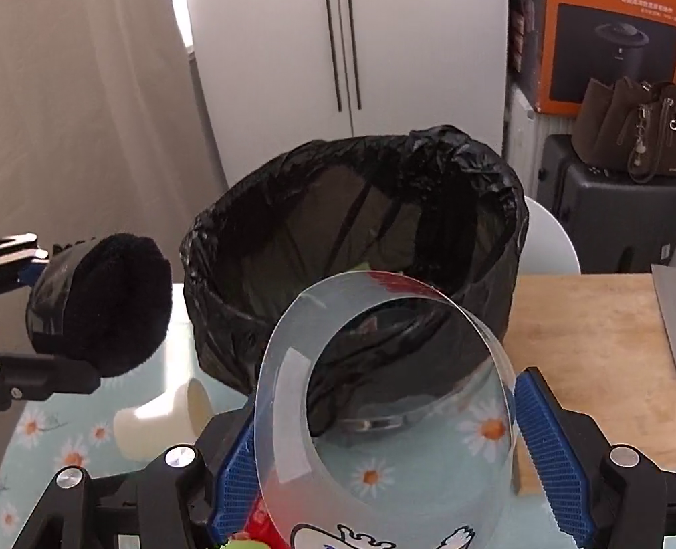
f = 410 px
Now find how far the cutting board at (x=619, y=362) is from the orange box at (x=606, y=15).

Approx. 863mm

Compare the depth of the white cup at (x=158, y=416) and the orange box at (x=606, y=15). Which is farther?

The orange box

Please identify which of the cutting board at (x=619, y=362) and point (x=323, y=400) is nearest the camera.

Point (x=323, y=400)

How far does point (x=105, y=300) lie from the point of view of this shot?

Approx. 155mm

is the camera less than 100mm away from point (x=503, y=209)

No

